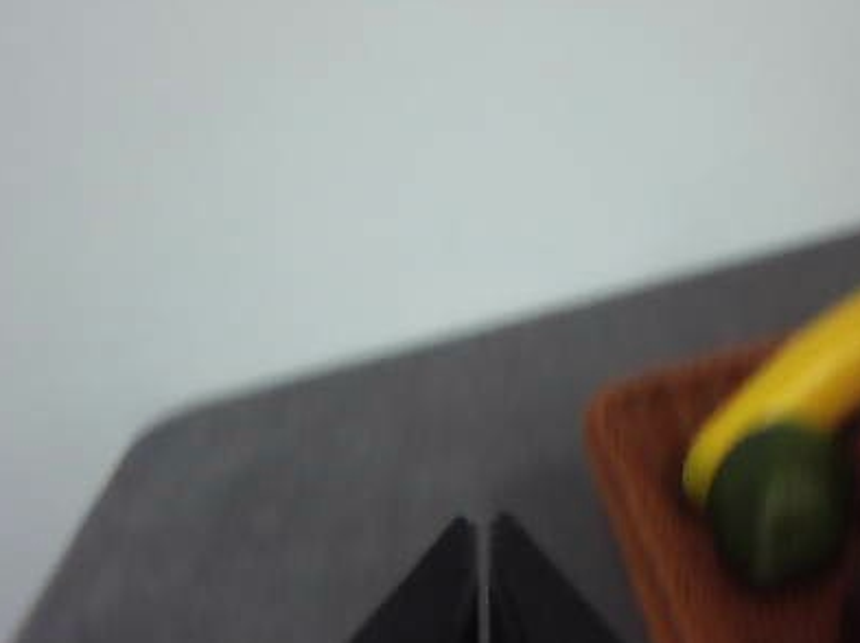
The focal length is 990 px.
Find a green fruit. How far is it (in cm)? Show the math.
Pixel: (777, 504)
Endpoints: (756, 432), (803, 573)
Size in the image = √((803 - 756)² + (573 - 432)²) = 149 px
Actual size ≈ 5.9 cm
Depth = focal length · actual size / size in the image = 990 · 5.9 / 149 = 39.2 cm
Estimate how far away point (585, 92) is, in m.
0.717
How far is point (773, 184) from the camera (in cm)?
76.1
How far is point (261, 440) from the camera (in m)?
0.695
